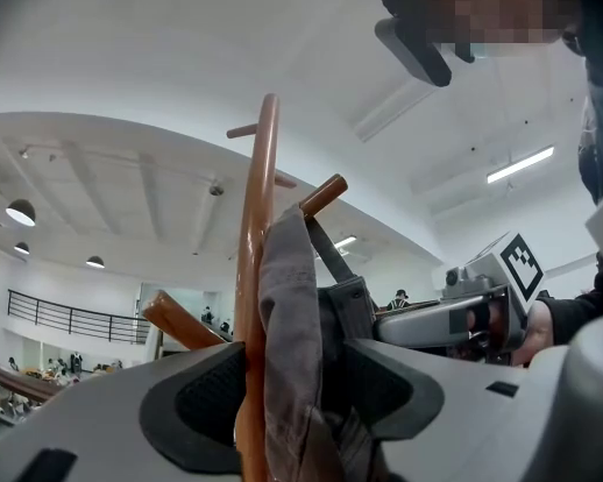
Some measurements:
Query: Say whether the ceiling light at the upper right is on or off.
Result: It is on.
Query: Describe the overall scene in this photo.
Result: A gripper with dark pads is up close to a glossy brown wooden rack with pegs, with grey and dark fabric items hanging from it. A hand holds a device bearing a black-and-white square marker on the right. Behind them is a large white indoor space with ceiling lights and a balcony with a black railing.
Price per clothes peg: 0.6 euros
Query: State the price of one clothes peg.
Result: One clothes peg costs 0.6 euros.
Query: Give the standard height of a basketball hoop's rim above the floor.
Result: About 3.05 metres (10 feet)
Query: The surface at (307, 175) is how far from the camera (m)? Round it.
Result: 1.1
